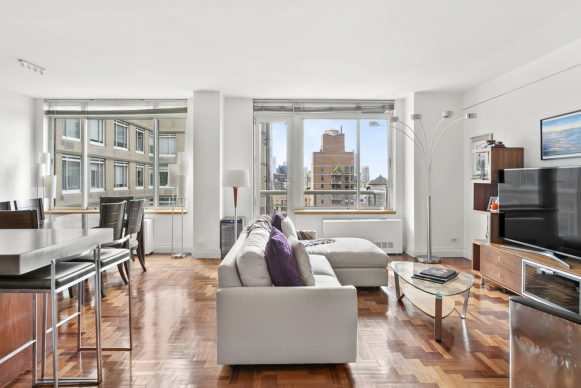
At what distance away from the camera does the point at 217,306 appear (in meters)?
2.41

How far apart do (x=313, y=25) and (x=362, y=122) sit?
341 cm

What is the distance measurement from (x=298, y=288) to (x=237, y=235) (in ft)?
11.3

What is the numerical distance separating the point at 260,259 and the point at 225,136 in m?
4.05

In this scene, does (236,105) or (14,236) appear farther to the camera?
(236,105)

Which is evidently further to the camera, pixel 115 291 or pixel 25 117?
pixel 25 117

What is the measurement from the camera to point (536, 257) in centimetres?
370

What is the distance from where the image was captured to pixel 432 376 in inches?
95.5

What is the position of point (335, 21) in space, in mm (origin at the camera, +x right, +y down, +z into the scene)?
(383, -1456, 3165)

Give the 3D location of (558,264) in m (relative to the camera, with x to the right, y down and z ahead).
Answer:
(2.38, 0.63, 3.40)

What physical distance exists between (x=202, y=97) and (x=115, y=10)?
113 inches

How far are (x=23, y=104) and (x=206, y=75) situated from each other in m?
3.31

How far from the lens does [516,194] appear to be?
411 cm

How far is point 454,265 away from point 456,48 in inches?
119

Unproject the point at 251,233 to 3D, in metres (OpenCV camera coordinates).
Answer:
(-0.35, 0.36, 3.42)

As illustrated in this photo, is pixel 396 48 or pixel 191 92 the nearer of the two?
pixel 396 48

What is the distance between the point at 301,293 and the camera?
8.13 feet

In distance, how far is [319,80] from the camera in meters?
5.08

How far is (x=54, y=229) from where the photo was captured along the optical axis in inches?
101

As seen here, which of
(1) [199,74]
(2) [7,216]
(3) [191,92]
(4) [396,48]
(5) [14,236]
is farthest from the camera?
(3) [191,92]

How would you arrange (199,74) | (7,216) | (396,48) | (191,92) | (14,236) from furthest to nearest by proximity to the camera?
(191,92) > (199,74) > (396,48) > (7,216) > (14,236)

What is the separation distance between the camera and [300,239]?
503cm

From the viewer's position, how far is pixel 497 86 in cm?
498
